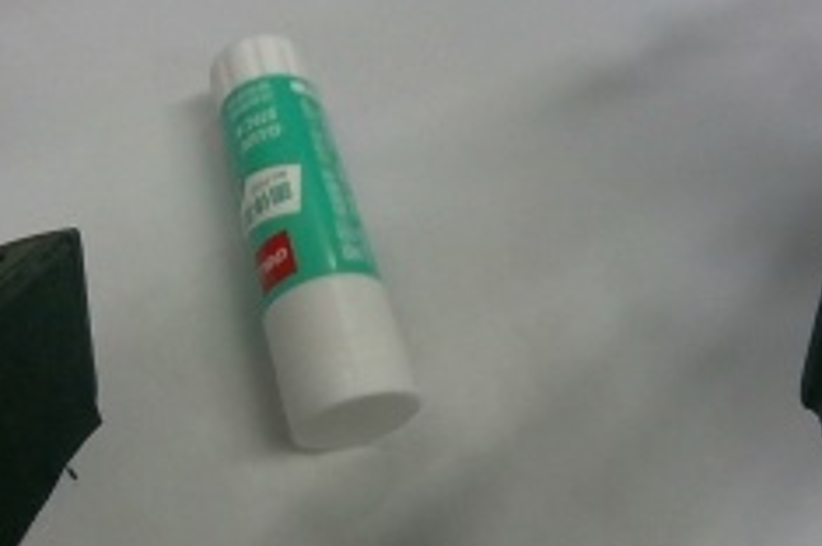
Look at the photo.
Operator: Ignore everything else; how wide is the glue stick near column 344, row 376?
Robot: 0.023 m
